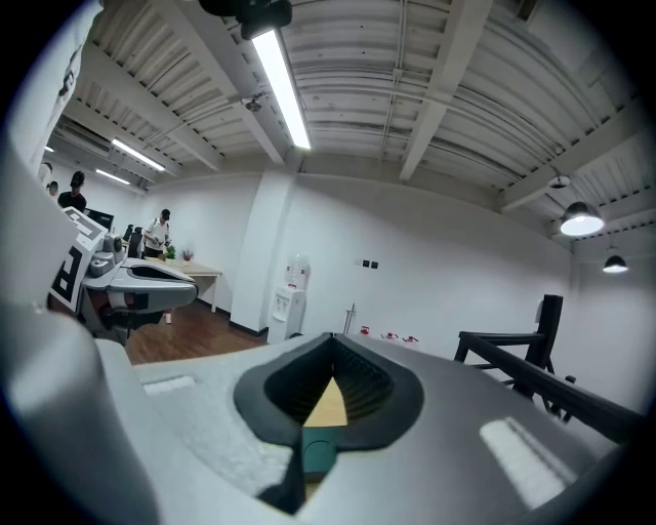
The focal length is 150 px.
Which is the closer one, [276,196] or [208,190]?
[276,196]

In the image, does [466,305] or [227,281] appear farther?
[227,281]

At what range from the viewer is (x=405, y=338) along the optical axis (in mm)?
1743

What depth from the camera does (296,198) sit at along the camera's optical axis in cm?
209.5

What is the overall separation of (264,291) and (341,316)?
1055 millimetres

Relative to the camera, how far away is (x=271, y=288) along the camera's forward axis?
2008 mm

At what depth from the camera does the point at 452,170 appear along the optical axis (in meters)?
1.69

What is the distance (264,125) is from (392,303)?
2633 mm

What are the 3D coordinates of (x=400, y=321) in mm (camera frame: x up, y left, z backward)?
(-802, -867, -1840)

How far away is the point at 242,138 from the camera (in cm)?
182.5

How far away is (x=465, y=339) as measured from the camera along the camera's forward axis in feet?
2.13

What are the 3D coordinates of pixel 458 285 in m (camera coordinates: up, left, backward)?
(-0.352, -1.709, -1.760)

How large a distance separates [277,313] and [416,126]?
2574 millimetres

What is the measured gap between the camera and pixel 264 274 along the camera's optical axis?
1.89 metres

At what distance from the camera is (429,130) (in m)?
1.02

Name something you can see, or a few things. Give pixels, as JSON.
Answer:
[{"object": "box", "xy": [318, 452]}]

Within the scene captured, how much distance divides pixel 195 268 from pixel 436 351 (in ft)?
12.23
